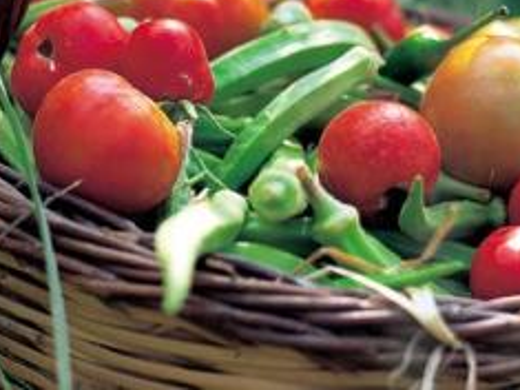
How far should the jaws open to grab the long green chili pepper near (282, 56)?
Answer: approximately 2.4 cm
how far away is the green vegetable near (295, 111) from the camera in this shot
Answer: approximately 98.5 cm
